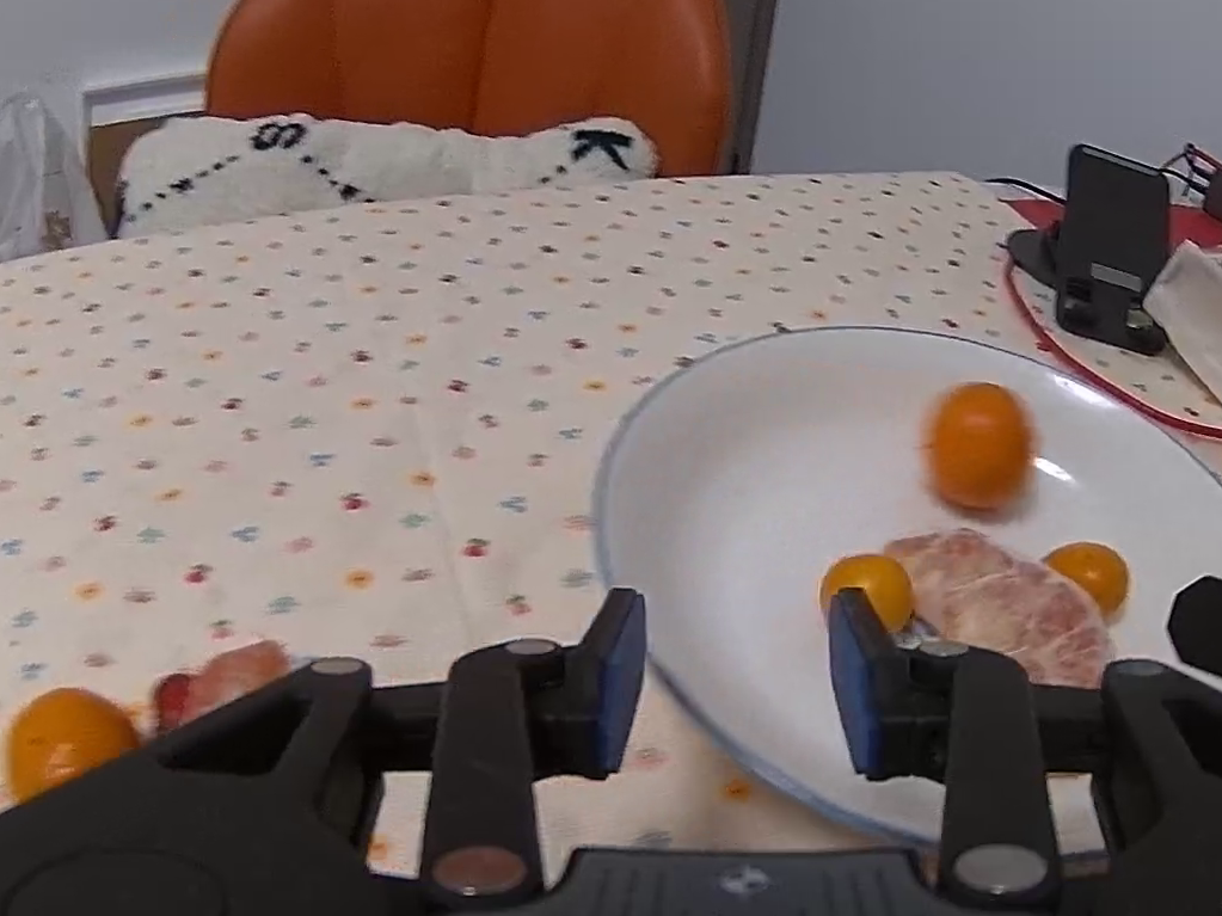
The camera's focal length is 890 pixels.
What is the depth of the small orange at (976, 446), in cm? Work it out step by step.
True size ~ 3.6 cm
Endpoints: (925, 441), (1032, 453)
Size in pixels = sqrt((1032 - 925)**2 + (453 - 441)**2) = 108 px
Distance = focal length * true size / size in pixels = 890 * 3.6 / 108 = 29.7 cm
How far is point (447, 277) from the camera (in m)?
0.396
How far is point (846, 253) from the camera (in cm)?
46.4
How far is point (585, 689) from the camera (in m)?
0.105
